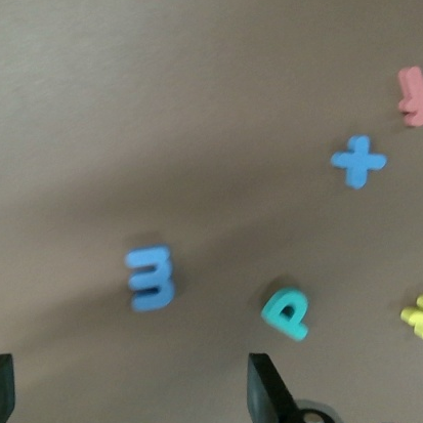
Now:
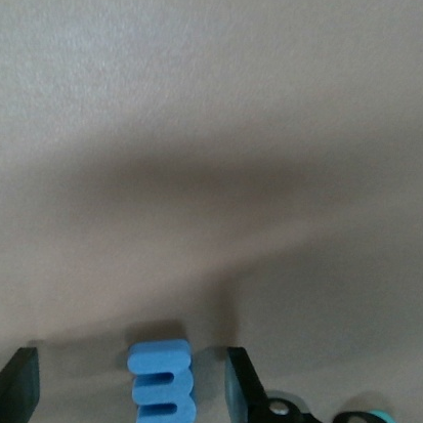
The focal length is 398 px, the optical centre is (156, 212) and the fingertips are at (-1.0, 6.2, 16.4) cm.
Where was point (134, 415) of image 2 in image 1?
[130, 301]
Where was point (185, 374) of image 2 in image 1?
[166, 264]
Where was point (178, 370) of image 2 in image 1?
[160, 262]
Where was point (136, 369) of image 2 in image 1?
[131, 264]
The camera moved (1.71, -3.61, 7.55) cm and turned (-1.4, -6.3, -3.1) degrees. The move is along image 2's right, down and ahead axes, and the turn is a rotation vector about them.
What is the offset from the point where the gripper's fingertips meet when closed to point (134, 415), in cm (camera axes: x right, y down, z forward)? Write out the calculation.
Match in image 1: (130, 301)
Lens distortion: small
Without the rotation = (130, 301) rotated by (1.4, 6.3, 3.1) degrees = (169, 290)
Parallax in y = 290 − 415 = -125 px
Pixels from centre = 290 − 212 = 78 px
Depth = (focal length × move down − pixels from centre × move ahead) ÷ parallax = (398 × (-3.61) − 78 × 7.55) ÷ (-125) = (-1436.78 − 588.9) ÷ (-125) = -2025.68 ÷ (-125) = 16.2 cm
Right of the camera = (x − centre x) × depth ÷ focal length = (134 − 156) × 16.2 ÷ 398 = -0.9 cm
Down from the camera = (y − centre y) × depth ÷ focal length = (415 − 212) × 16.2 ÷ 398 = 8.3 cm
Offset = (right, down, depth) − fingertips = (-0.9, 8.3, 16.2) − (-1.0, 6.2, 16.4) = (0.1, 2.1, -0.2) cm
Would closing now pinch that exact spot? no
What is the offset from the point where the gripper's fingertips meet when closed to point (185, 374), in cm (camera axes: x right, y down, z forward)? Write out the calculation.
Match in image 1: (166, 264)
Lens distortion: small
Without the rotation = (166, 264) rotated by (1.4, 6.3, 3.1) degrees = (207, 256)
Parallax in y = 256 − 374 = -118 px
Pixels from centre = 256 − 212 = 44 px
Depth = (focal length × move down − pixels from centre × move ahead) ÷ parallax = (398 × (-3.61) − 44 × 7.55) ÷ (-118) = (-1436.78 − 332.2) ÷ (-118) = -1768.98 ÷ (-118) = 15.0 cm
Right of the camera = (x − centre x) × depth ÷ focal length = (185 − 156) × 15.0 ÷ 398 = 1.1 cm
Down from the camera = (y − centre y) × depth ÷ focal length = (374 − 212) × 15.0 ÷ 398 = 6.1 cm
Offset = (right, down, depth) − fingertips = (1.1, 6.1, 15.0) − (-1.0, 6.2, 16.4) = (2.1, -0.1, -1.4) cm
Would closing now pinch that exact spot? maybe
